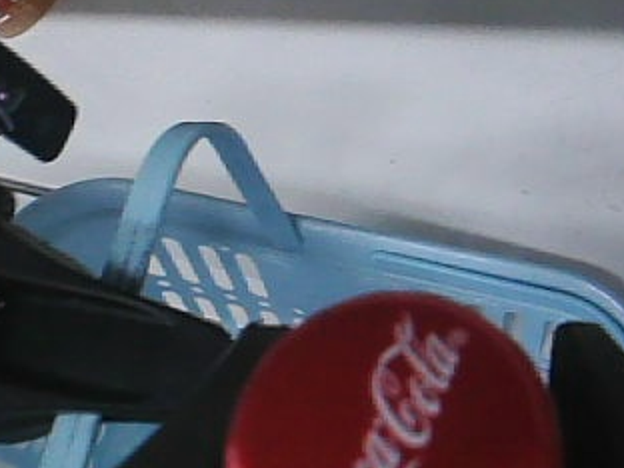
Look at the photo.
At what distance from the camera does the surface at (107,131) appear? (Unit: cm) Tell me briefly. 66.1 centimetres.
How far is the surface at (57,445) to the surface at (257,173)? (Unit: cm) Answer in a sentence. They're about 12.1 centimetres apart.
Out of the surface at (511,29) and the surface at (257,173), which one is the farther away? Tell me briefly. Farther: the surface at (511,29)
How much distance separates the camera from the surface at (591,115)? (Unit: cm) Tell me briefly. Depth: 45.7 centimetres.
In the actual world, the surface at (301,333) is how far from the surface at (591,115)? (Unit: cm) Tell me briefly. Around 39.5 centimetres, point to point.
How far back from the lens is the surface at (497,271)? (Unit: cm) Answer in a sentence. It's 38.8 centimetres away.
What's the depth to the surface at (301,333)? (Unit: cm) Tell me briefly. About 9.1 centimetres.
